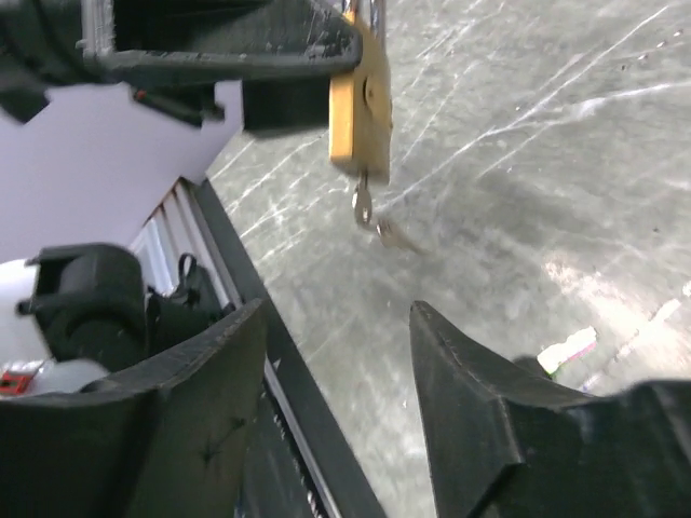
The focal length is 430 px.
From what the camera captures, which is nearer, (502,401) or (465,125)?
(502,401)

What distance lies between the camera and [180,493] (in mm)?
78

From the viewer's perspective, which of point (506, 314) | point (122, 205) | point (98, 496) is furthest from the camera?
point (122, 205)

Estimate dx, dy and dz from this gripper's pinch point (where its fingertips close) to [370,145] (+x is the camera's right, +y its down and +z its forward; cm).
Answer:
(1.2, -6.0, 0.8)

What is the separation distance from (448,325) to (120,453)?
8.4 centimetres

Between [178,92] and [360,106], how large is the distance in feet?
0.27

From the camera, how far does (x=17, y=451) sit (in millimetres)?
45

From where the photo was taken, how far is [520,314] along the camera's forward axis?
9.50 inches

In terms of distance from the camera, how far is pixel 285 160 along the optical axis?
1.518ft

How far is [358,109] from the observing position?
0.480 feet

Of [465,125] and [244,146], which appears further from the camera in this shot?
[244,146]

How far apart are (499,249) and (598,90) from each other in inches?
4.69

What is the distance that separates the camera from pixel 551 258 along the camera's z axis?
0.797 feet

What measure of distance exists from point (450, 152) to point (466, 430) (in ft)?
0.90

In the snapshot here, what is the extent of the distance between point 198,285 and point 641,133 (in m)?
0.41

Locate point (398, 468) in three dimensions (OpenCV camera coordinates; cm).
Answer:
(2.7, 12.6, 25.0)

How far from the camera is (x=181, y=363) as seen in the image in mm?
89

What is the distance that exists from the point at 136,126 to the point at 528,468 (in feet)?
2.00

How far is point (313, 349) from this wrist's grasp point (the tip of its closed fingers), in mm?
190

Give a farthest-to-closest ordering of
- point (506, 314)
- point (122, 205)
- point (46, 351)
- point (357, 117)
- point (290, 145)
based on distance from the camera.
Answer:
point (122, 205)
point (290, 145)
point (46, 351)
point (506, 314)
point (357, 117)

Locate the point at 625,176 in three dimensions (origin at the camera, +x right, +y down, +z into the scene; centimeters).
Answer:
(15.2, -4.5, 23.5)

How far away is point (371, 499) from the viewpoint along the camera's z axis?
256mm

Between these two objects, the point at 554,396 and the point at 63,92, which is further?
the point at 63,92

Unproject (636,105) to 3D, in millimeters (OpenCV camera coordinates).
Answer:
(166, -89, 246)

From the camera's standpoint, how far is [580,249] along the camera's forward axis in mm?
235

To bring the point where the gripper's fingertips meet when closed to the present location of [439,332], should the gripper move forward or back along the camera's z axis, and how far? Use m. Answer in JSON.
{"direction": "back", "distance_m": 0.039}

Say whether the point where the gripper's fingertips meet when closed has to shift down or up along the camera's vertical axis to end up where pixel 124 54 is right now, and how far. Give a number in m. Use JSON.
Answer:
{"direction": "up", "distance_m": 0.082}
